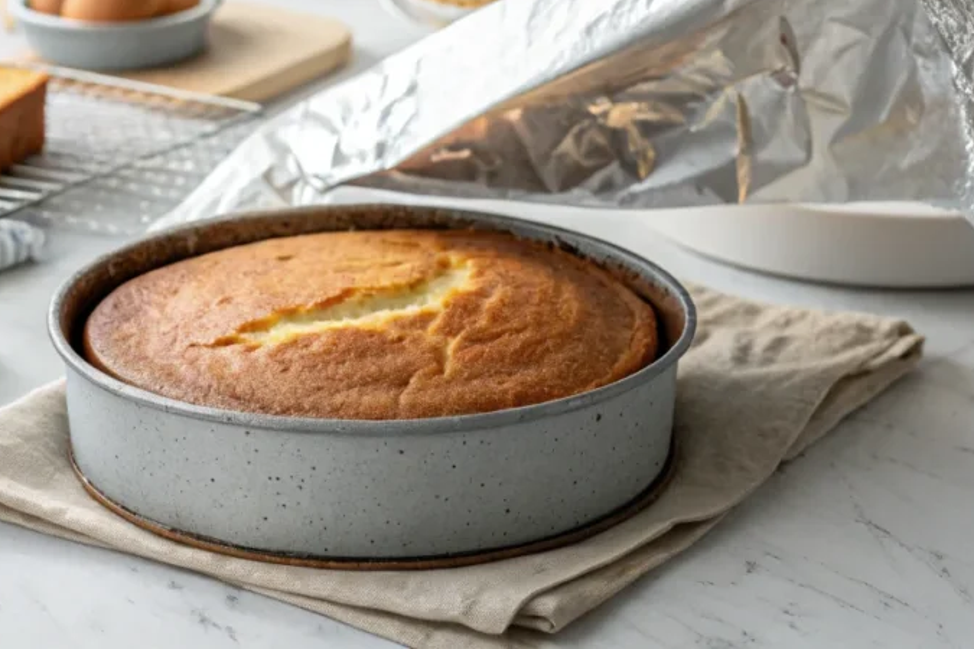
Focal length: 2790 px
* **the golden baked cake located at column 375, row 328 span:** 24 centimetres.
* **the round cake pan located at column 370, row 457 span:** 24 centimetres.
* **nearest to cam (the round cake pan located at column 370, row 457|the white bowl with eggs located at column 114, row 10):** The round cake pan.
